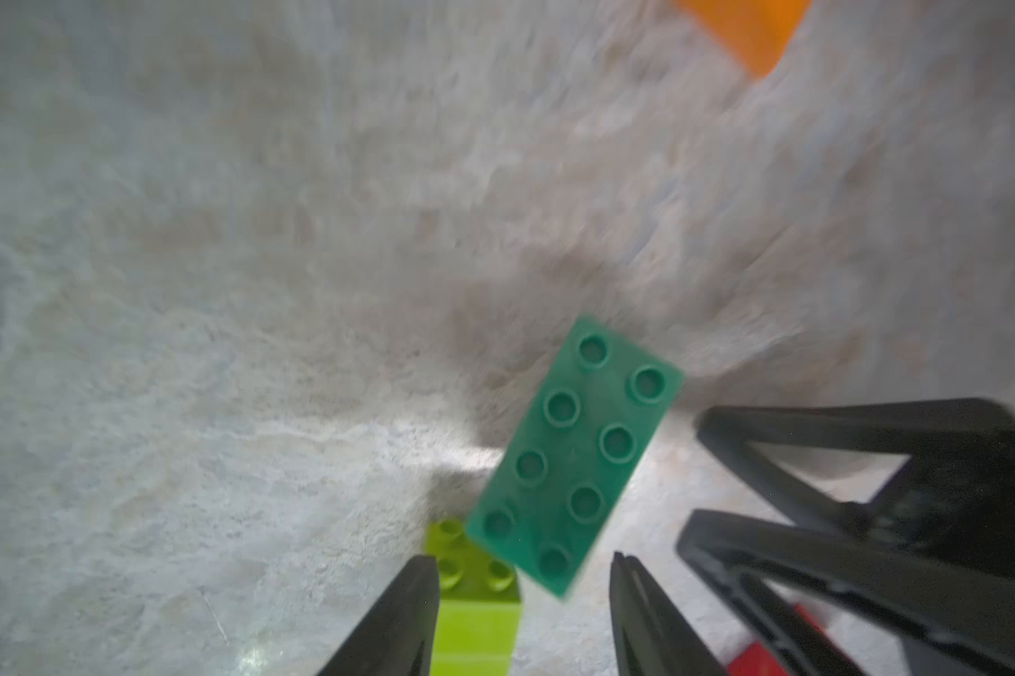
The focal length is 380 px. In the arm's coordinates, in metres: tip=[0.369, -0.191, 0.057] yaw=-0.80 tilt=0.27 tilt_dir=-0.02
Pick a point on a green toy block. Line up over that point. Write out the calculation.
Green toy block: pixel (607, 392)
Where the gripper would land: (505, 474)
Error right in the picture ≈ 0.023 m
Error up in the picture ≈ 0.039 m
Picture right, in the arm's axes = (cos(yaw), sin(yaw)) = (cos(-0.80), sin(-0.80)) = (0.697, -0.717)
Picture up, in the arm's axes = (-sin(yaw), cos(yaw)) = (0.717, 0.697)
Move = error right · picture right + error up · picture up = 0.023 · (0.697, -0.717) + 0.039 · (0.717, 0.697) = (0.044, 0.011) m
New position = tip + move = (0.369, -0.191) + (0.044, 0.011) = (0.413, -0.180) m
Distance to move = √(0.044² + 0.011²) = 0.045 m
Lined up before the move (within 0.02 m)? 0.045 ≥ 0.02, so no
